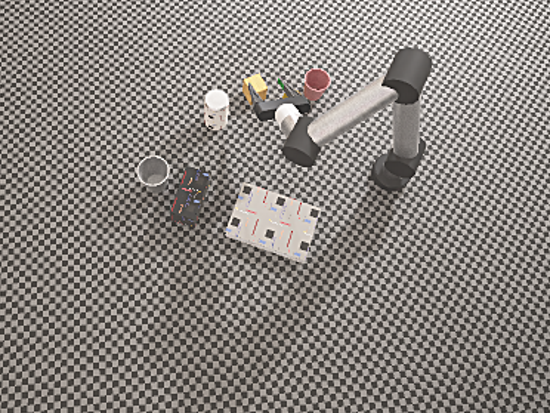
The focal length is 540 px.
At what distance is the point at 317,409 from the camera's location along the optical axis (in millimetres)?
1311

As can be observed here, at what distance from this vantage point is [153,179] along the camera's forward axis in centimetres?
142.8

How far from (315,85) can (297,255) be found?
20.24 inches

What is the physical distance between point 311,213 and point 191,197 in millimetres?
311

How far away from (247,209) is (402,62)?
543mm

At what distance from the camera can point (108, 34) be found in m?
1.554

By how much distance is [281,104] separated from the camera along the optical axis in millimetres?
1282

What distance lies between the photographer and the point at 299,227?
1402mm

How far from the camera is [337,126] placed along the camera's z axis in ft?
3.785

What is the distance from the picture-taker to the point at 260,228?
1.389m

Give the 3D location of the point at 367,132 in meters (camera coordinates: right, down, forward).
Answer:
(0.262, -0.211, 1.548)

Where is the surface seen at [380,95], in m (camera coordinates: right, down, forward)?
(0.216, -0.227, 1.109)

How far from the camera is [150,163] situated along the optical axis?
1.379 metres

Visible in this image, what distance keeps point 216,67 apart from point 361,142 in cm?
47.4

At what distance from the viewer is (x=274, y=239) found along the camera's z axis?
1385mm

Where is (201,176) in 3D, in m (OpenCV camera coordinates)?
(-0.187, -0.076, 1.374)

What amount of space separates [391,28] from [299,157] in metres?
0.718
